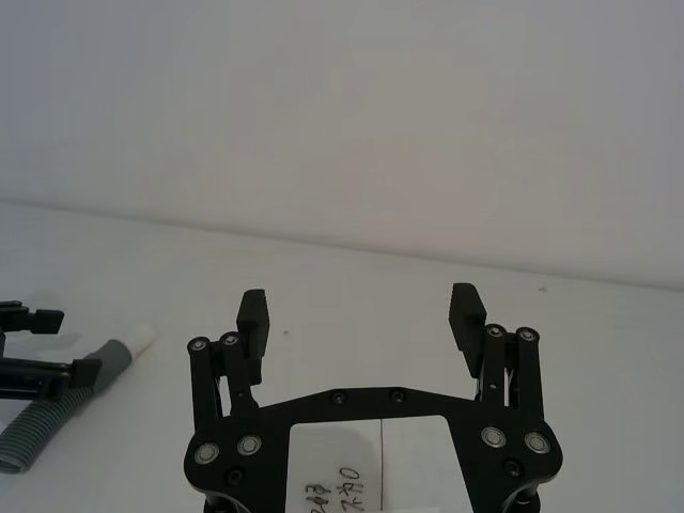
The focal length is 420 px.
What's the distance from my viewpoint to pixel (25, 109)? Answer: 19.0 inches
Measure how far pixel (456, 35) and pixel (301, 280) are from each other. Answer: 10.7 inches
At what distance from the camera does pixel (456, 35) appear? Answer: 14.6 inches
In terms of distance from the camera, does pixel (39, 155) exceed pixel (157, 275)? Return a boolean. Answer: True
